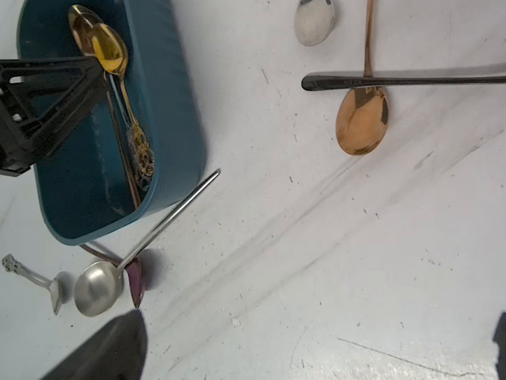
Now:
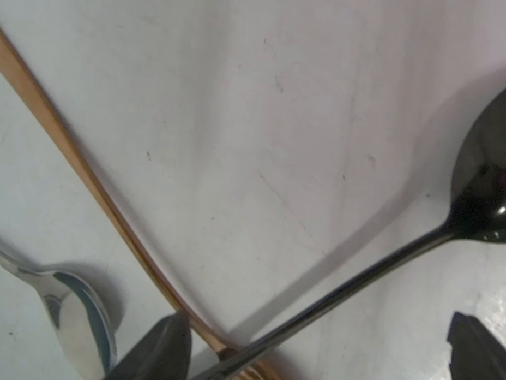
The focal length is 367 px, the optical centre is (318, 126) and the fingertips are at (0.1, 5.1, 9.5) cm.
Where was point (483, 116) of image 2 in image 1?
out of view
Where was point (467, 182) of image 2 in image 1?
out of view
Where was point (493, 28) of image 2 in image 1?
out of view
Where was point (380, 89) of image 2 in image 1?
out of view
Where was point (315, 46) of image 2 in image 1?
out of view
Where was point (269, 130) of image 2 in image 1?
out of view
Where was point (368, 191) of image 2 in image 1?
[491, 53]
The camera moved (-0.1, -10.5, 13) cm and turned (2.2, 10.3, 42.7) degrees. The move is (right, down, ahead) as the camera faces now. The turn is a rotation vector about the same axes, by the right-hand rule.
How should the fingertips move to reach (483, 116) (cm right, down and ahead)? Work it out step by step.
Same point in image 1: out of view, so can't triangulate
Depth: about 10.5 cm
Right of the camera = (x - centre x) * depth / focal length = (483 - 318) * 10.5 / 367 = 4.7 cm
Down from the camera = (y - centre y) * depth / focal length = (116 - 126) * 10.5 / 367 = -0.3 cm
Offset = (right, down, depth) - fingertips = (4.7, -0.3, 10.5) - (0.1, 5.1, 9.5) = (4.6, -5.4, 1.0) cm
Between the fingers? no
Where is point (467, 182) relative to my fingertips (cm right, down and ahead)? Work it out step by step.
Same point in image 1: out of view, so can't triangulate
Depth: about 10.7 cm
Right of the camera = (x - centre x) * depth / focal length = (467 - 318) * 10.7 / 367 = 4.3 cm
Down from the camera = (y - centre y) * depth / focal length = (182 - 126) * 10.7 / 367 = 1.6 cm
Offset = (right, down, depth) - fingertips = (4.3, 1.6, 10.7) - (0.1, 5.1, 9.5) = (4.2, -3.5, 1.2) cm
Between the fingers? no
